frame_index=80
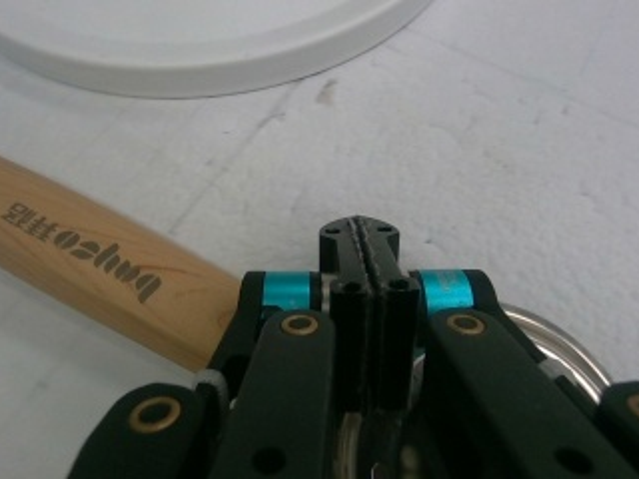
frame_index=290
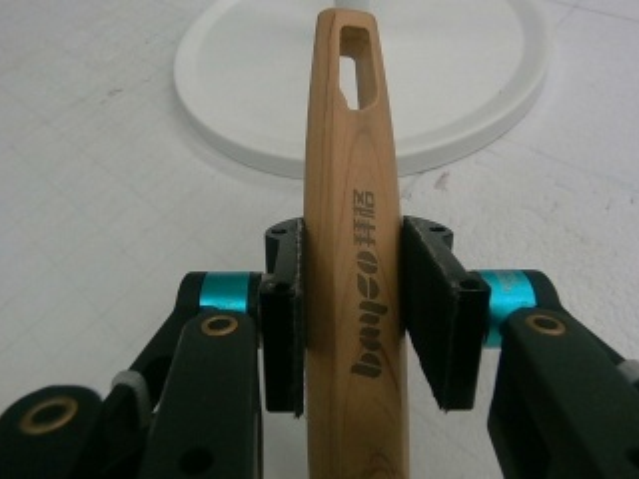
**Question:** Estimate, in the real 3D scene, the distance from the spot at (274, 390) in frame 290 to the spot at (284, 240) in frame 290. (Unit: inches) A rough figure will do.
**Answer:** Best guess: 1 inch.

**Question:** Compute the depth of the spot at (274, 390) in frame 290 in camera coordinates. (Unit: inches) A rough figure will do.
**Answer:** 3 inches, roughly.

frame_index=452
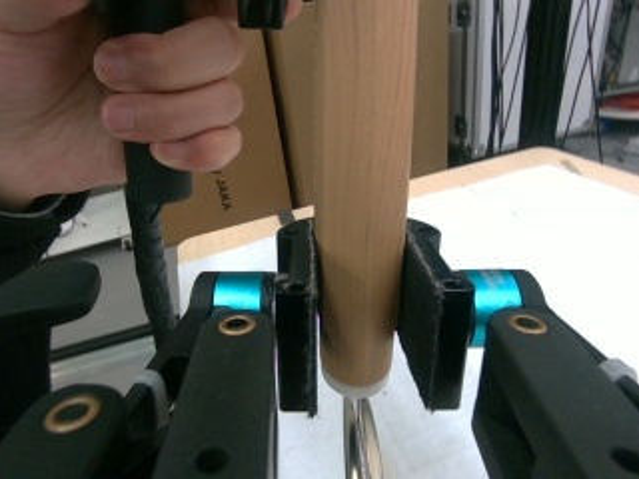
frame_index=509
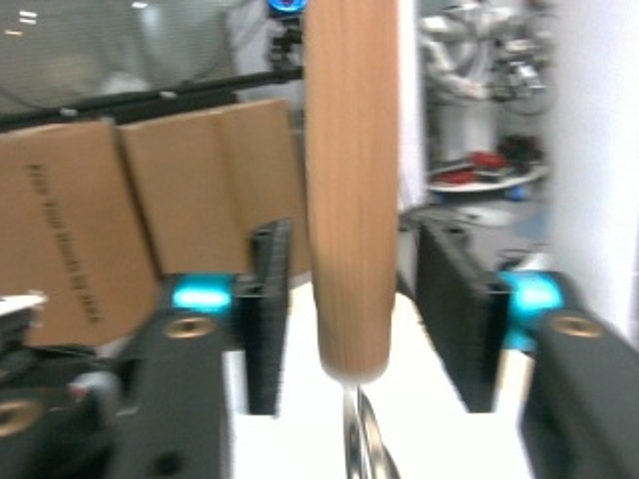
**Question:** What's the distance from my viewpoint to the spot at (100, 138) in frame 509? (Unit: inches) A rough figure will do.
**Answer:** Close to 68 inches.

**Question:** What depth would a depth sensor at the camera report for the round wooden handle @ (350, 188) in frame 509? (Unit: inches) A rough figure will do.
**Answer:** 3 inches.

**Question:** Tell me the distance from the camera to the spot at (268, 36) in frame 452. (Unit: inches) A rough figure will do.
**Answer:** I'd say 67 inches.

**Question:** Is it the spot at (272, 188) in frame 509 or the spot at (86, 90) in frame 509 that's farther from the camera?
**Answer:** Farther: the spot at (86, 90) in frame 509

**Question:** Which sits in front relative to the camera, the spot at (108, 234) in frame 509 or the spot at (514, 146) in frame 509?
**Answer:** The nearer one is the spot at (108, 234) in frame 509.

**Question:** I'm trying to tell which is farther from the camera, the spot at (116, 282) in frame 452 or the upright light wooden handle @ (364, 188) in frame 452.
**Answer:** the spot at (116, 282) in frame 452

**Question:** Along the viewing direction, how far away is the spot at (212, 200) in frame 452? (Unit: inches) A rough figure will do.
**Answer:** It's about 74 inches away.

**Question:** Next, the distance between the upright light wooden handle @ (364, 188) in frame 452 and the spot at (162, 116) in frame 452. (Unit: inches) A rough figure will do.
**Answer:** About 4 inches apart.

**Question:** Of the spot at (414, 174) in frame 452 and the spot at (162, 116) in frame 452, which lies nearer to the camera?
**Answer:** That's the spot at (162, 116) in frame 452.

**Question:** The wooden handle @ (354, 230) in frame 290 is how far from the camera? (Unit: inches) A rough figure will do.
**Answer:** The camera is 4 inches from the wooden handle @ (354, 230) in frame 290.

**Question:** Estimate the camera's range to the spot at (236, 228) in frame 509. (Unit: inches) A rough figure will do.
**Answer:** 80 inches from the camera.

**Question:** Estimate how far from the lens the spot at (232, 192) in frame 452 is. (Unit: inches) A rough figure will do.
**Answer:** 75 inches from the camera.

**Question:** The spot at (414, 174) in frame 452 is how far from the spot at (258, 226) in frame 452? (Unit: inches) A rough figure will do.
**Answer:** It comes to 64 inches.

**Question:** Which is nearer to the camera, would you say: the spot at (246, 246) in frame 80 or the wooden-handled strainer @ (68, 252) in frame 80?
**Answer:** It looks like the wooden-handled strainer @ (68, 252) in frame 80 is nearer.

